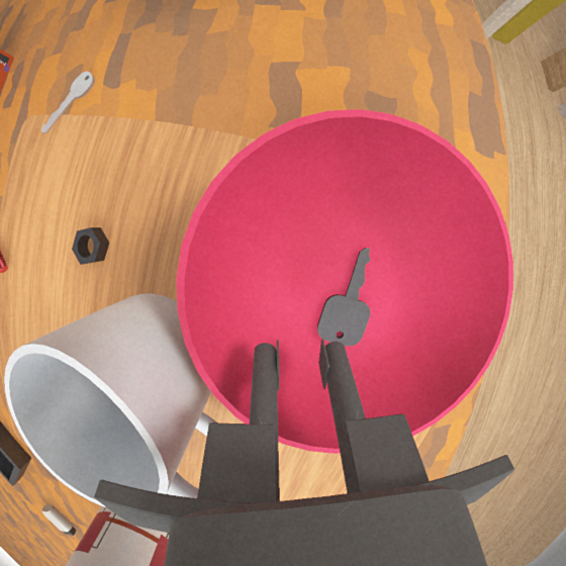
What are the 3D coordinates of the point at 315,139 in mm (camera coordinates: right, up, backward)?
(12, 54, -97)

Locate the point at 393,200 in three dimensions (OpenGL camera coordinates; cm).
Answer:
(5.2, 3.9, -12.3)

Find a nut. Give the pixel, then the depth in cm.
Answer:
(83, 245), 13.4 cm

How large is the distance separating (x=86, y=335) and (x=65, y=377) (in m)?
0.059

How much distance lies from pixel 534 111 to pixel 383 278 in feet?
4.767

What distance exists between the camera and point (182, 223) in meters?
0.137

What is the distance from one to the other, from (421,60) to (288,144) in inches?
4.75

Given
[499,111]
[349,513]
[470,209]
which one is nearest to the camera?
[349,513]

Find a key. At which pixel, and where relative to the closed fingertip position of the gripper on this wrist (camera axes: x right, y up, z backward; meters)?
(347, 308), offset (0.025, 0.015, -0.025)

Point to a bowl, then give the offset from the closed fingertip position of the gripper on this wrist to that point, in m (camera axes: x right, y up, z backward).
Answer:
(306, 254), offset (0.005, 0.041, -0.025)

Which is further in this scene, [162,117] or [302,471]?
[302,471]

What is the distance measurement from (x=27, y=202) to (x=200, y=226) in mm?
156

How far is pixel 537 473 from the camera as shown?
1.085m

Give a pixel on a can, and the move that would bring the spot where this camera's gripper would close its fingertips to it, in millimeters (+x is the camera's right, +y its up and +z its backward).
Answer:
(118,544), offset (-116, -147, 3)

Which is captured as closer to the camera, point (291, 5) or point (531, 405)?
point (291, 5)

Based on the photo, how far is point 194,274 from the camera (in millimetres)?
100

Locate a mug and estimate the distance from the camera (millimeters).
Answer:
[134,378], 76 millimeters

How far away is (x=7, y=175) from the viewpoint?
0.425ft

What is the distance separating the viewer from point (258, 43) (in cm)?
12.0

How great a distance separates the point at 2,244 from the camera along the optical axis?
138mm

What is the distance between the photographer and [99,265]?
0.461 ft

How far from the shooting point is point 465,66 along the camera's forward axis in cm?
11.9
